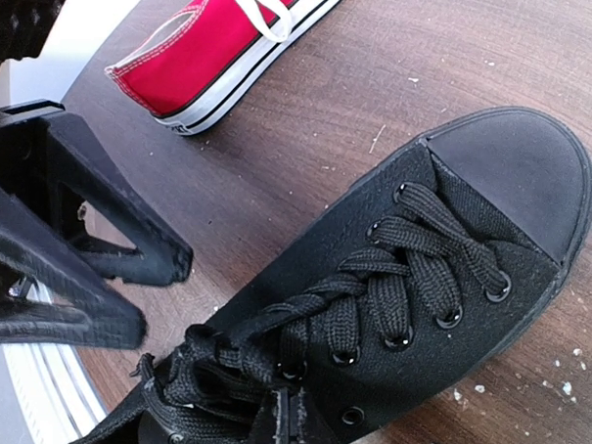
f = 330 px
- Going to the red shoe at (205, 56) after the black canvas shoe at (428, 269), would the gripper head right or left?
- left
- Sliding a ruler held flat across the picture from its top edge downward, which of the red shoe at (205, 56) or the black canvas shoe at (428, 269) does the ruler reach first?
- the red shoe
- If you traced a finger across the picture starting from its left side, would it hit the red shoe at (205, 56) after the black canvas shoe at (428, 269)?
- no
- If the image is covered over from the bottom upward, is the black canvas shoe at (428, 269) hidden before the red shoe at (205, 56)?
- yes
